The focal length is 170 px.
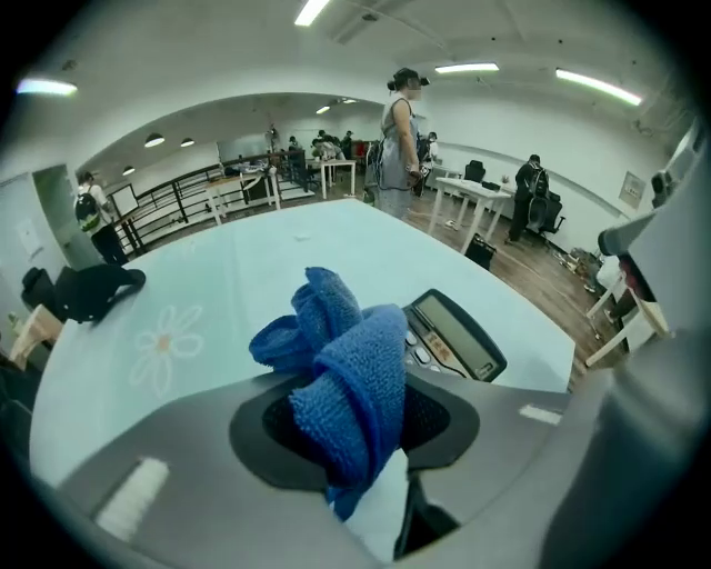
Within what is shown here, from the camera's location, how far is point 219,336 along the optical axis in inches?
6.96

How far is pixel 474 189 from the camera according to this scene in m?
1.243

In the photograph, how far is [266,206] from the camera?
2835mm

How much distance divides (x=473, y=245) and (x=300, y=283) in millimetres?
1881

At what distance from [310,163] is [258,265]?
3.703 m

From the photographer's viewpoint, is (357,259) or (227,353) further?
(357,259)

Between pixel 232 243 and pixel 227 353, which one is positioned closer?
pixel 227 353

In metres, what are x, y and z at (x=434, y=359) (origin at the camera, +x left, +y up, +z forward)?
(-0.082, -0.079, 0.152)

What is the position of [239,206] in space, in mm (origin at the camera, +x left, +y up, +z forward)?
(2207, 1460, 2705)

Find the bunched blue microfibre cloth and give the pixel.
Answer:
(348, 382)

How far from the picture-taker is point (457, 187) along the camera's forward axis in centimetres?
134.3

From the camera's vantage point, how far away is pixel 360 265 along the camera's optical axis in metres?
0.301

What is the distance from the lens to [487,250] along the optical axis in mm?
1472

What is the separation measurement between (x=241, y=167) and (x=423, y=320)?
8.759 feet

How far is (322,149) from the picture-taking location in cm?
297.0

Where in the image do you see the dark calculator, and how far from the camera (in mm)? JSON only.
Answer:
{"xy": [453, 333], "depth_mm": 157}

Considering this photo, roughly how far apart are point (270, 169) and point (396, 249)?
7.727 feet

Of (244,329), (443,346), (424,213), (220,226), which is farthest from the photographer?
(424,213)

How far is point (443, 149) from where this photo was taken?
3.621 m
